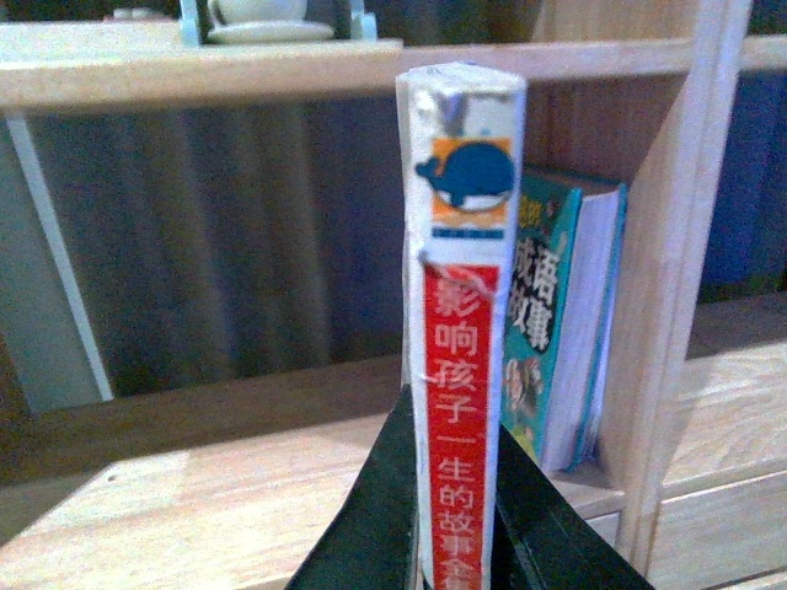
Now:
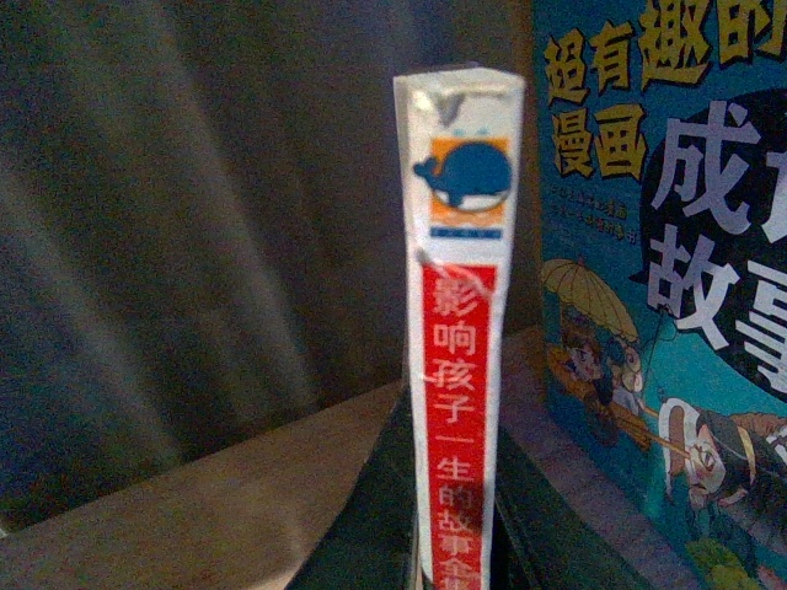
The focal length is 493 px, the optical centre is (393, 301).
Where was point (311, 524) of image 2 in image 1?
[324, 415]
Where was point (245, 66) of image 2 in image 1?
[336, 155]
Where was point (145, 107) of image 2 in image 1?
[276, 167]
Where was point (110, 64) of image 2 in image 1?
[264, 142]
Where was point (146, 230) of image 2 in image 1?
[256, 235]
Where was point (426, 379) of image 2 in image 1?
moved
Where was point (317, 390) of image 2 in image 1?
[332, 354]
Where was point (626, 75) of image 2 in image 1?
hidden
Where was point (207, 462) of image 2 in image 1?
[259, 381]
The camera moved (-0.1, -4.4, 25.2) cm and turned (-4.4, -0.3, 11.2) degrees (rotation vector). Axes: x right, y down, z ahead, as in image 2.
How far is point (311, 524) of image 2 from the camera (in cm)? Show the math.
In image 1: (324, 415)
Lens distortion: small
With the camera's turn undone = (324, 415) rotated by (4.4, 0.3, -11.2) degrees = (347, 387)
Parallax in y = 387 - 524 = -137 px
Pixels from centre = 387 - 301 = 86 px
Depth = (focal length × move down - pixels from centre × move ahead) / parallax = (493 × (-4.4) - 86 × 25.2) / (-137) = (-2169.2 - 2167.2) / (-137) = -4336.4 / (-137) = 31.7 cm
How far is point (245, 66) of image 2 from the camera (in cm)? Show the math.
In image 1: (336, 155)
Lens distortion: small
With the camera's turn undone = (336, 155) rotated by (4.4, 0.3, -11.2) degrees = (306, 127)
Parallax in x = 306 - 245 = 61 px
Pixels from centre = 306 - 393 = -87 px
Depth = (focal length × move right - pixels from centre × move ahead) / parallax = (493 × (-0.1) - (-87) × 25.2) / 61 = (-49.3 - (-2192.4)) / 61 = 2143.1 / 61 = 35.1 cm
